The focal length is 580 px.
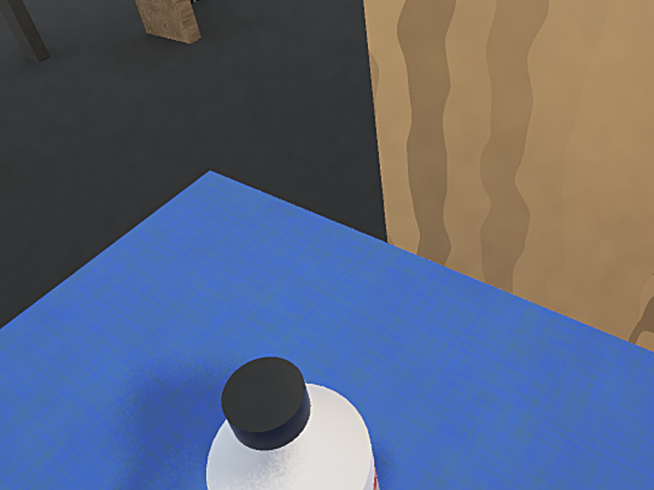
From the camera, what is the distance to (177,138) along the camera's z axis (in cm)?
232.5

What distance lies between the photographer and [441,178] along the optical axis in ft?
2.67

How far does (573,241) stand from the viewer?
0.74m

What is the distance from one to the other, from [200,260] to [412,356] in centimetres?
20.1

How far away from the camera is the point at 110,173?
7.251 feet

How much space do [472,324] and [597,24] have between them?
1.134 feet

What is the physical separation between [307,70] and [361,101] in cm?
40.4

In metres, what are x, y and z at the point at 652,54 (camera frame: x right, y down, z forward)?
(0.308, -0.180, 0.535)

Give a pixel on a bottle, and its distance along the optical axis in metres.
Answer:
[290, 449], 0.209 metres

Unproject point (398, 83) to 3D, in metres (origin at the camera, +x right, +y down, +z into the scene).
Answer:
(0.094, -0.212, 0.752)

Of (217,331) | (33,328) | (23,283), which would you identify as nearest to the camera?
(217,331)

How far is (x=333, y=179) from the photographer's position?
1988 mm

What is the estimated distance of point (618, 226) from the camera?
2.229ft

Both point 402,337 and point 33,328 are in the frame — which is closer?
point 402,337

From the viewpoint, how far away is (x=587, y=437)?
0.34 m

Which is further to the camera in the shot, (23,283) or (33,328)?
(23,283)

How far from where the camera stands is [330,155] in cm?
209.4

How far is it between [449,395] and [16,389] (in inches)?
11.97
